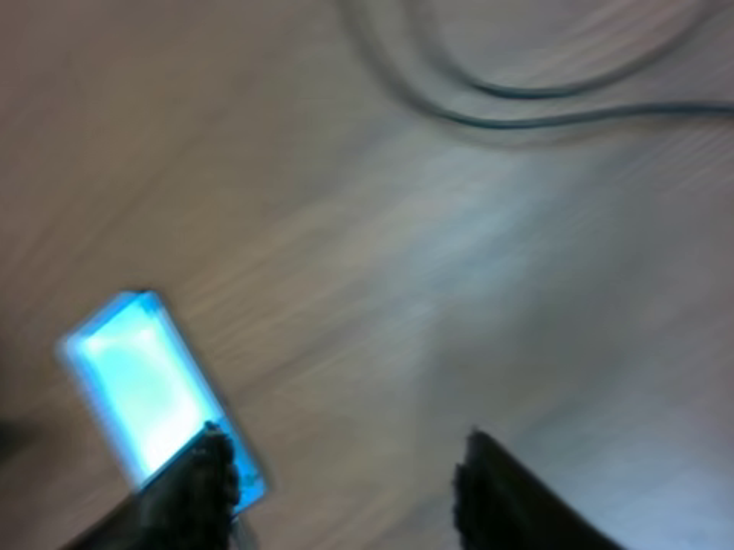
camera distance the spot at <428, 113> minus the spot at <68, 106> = -0.059 metres
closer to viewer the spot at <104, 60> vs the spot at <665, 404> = the spot at <665, 404>
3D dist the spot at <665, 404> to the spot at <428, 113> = 0.204 metres
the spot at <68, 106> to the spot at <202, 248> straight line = 0.152 metres
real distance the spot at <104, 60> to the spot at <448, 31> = 0.240 metres
